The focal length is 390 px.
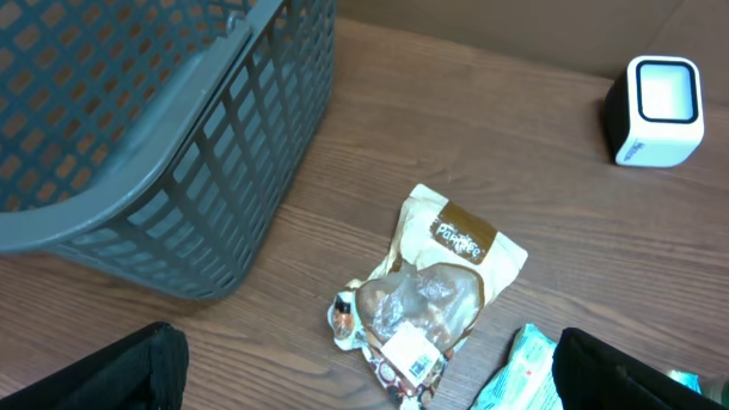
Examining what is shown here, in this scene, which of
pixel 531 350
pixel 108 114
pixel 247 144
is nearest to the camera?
pixel 247 144

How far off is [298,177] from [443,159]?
7.76 inches

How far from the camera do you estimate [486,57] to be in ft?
2.051

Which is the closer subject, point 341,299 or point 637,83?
point 341,299

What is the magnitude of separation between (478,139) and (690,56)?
1.044ft

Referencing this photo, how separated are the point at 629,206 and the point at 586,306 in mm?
156

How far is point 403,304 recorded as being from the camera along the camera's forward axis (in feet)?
1.282

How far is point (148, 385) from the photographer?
8.4 centimetres

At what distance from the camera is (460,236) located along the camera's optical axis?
441 mm

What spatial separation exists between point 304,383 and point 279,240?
163 millimetres

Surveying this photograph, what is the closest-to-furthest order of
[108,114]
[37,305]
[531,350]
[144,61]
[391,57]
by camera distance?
[531,350] < [37,305] < [108,114] < [144,61] < [391,57]

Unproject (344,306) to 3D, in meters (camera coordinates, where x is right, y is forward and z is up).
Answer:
(-0.020, 0.393, -0.103)

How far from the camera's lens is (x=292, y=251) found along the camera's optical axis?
463 millimetres

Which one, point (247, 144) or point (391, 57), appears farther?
point (391, 57)

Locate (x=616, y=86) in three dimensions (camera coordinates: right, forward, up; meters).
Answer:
(0.344, 0.524, 0.162)

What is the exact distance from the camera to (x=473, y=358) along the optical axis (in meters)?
0.403

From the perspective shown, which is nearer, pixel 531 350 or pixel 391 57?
pixel 531 350

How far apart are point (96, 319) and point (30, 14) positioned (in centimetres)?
31.4

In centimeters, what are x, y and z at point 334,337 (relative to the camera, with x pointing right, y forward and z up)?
(-3.2, 41.5, -14.2)

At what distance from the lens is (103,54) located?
452mm

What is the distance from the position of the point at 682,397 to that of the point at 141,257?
287mm

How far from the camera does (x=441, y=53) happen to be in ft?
2.069

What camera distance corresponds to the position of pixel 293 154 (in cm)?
44.8
